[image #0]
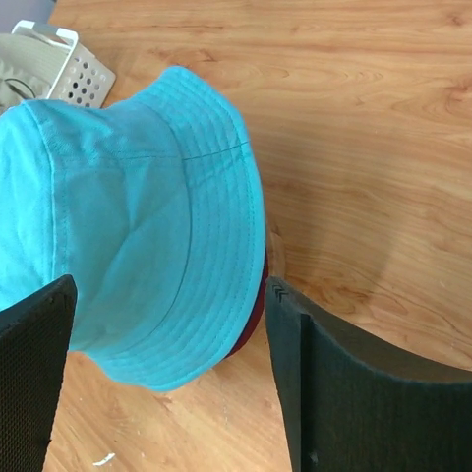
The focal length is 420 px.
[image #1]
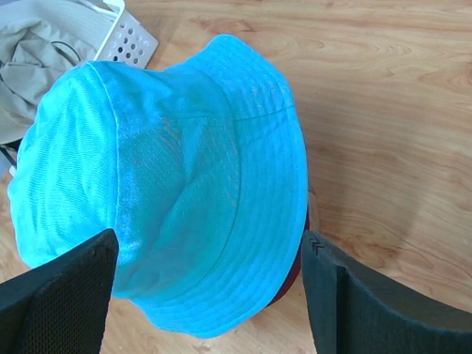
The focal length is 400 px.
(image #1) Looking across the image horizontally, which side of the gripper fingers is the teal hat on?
left

